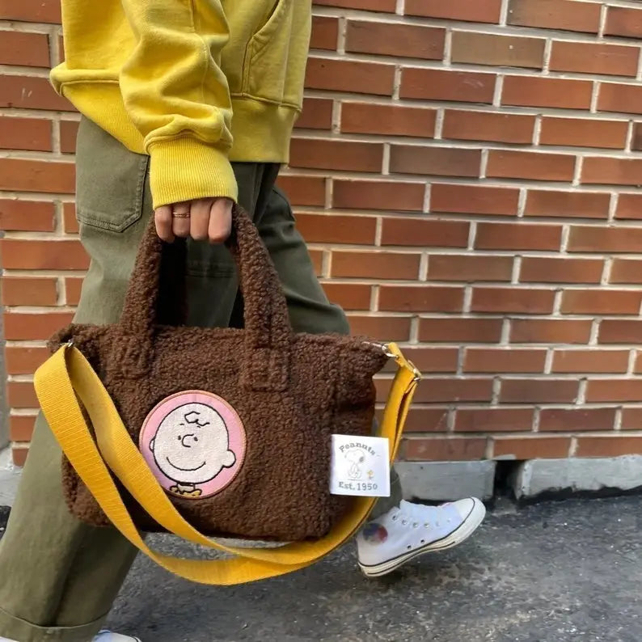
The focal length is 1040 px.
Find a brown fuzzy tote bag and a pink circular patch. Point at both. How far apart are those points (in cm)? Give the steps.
Brown fuzzy tote bag: at (211, 408), depth: about 104.6 cm
Pink circular patch: at (193, 444), depth: about 104.5 cm
Difference across the image: about 4.0 cm
Depth difference = 104.6 - 104.5 = 0.1 cm
Distance = sqrt(difference across the image^2 + depth difference^2) = sqrt(4.0^2 + 0.1^2) = 4.0 cm
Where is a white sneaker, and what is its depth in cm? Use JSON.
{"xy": [415, 533], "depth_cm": 138.2}
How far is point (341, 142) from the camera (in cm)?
145.9
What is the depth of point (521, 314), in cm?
156.8
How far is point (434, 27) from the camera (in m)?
1.438
